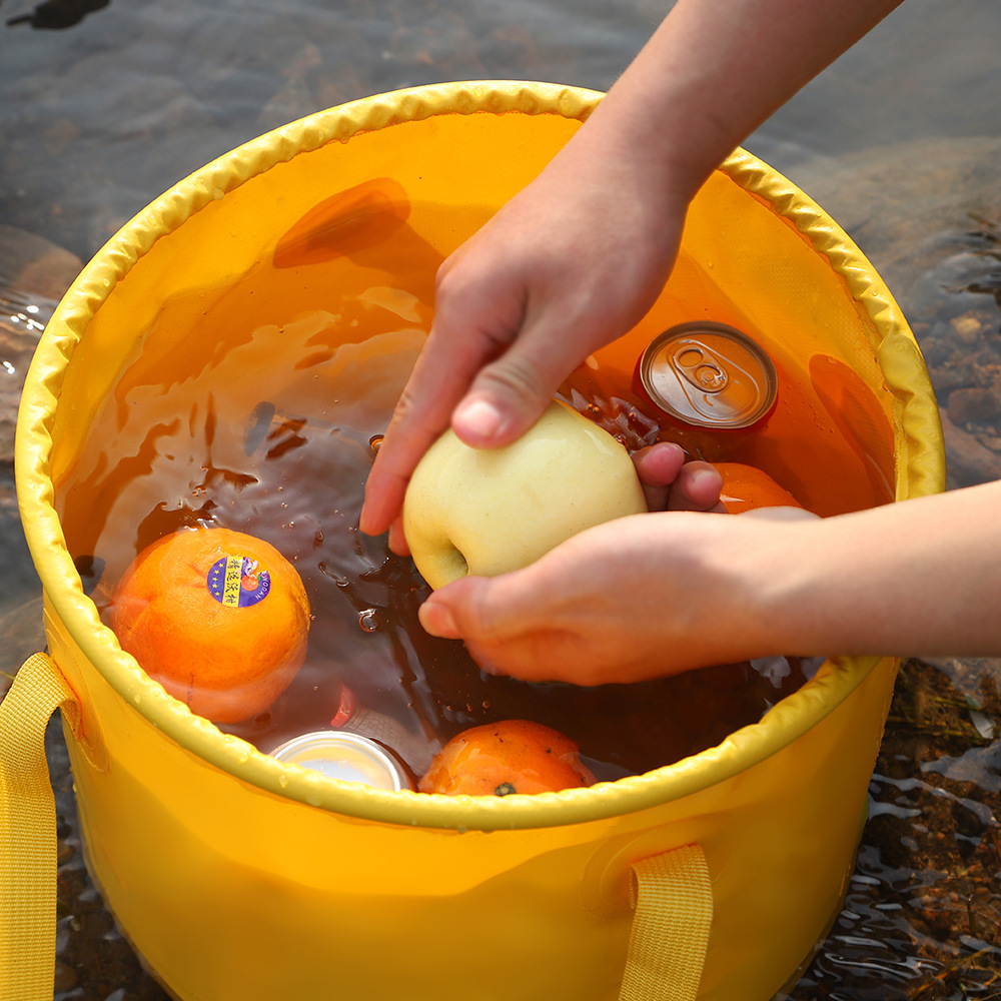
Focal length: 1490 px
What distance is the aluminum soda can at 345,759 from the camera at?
~56.7 cm
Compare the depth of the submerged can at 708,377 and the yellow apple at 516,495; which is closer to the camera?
the yellow apple
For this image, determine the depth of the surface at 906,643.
~47.2 cm
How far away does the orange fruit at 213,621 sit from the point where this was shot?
~55.8 cm
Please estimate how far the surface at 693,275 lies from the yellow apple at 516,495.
~19.1 cm
